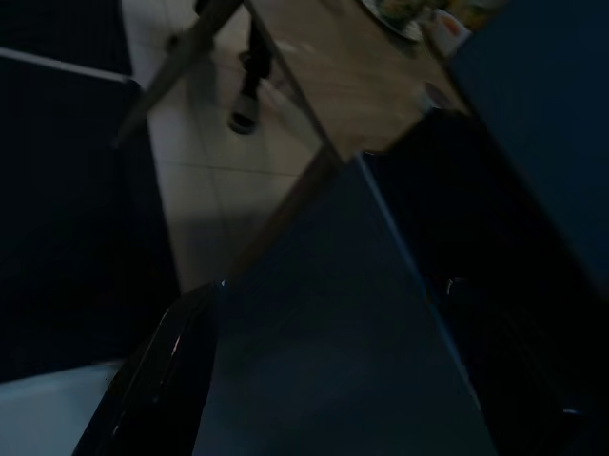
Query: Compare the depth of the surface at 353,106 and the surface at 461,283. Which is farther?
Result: surface at 353,106
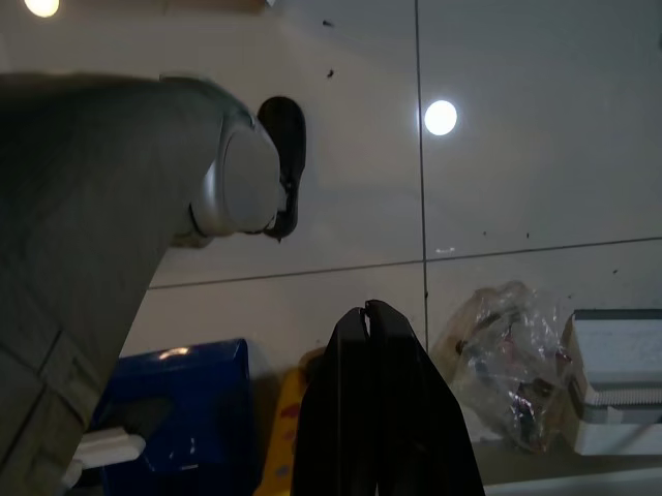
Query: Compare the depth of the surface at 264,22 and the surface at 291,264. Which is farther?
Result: surface at 291,264
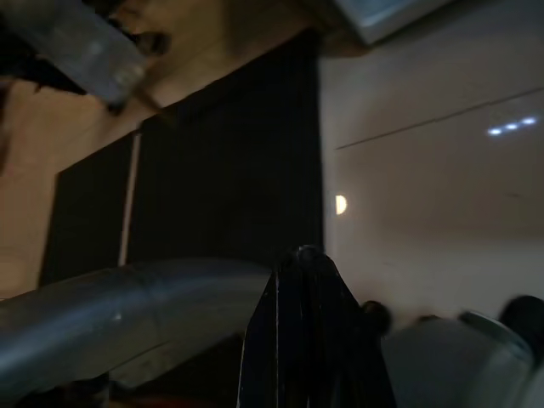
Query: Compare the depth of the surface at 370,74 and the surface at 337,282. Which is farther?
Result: surface at 370,74
